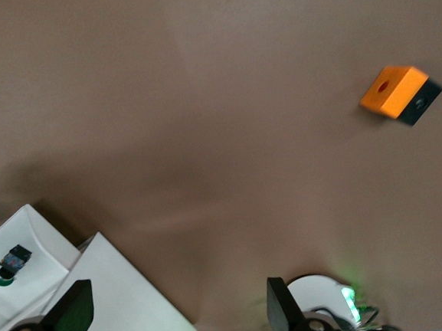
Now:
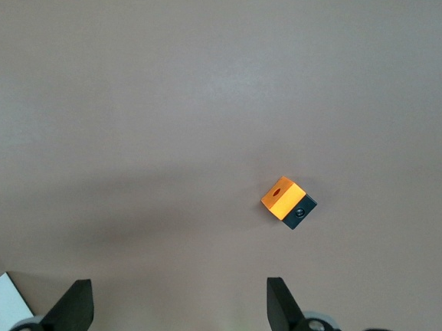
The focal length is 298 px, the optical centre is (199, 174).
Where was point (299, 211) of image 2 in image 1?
[419, 102]
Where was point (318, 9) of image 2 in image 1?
out of view
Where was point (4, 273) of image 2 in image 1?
[97, 232]
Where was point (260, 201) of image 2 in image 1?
[359, 104]
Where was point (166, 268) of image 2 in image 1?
[260, 199]
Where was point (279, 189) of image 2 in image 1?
[386, 82]
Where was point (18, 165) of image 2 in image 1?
[83, 119]
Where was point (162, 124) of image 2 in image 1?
[231, 35]
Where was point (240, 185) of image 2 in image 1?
[332, 89]
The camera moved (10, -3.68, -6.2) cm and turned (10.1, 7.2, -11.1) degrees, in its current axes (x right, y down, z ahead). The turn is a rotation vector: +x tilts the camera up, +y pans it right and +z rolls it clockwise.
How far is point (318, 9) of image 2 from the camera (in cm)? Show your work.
In image 1: out of view, so can't triangulate
Depth by eye ≈ 57.5 cm
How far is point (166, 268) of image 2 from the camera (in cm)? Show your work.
In image 1: (260, 199)
Lens distortion: small
With the camera's turn undone = (260, 199) rotated by (-10.1, -7.2, 11.1) degrees = (212, 260)
Disparity in x = 212 - 166 = 46 px
Pixels from centre = 212 - 199 = 13 px
Depth = (focal length · move right - pixels from centre · move ahead) / disparity = (298 · 10 - 13 · (-6.2)) / 46 = (2980 - (-80.6)) / 46 = 3060.6 / 46 = 66.5 cm
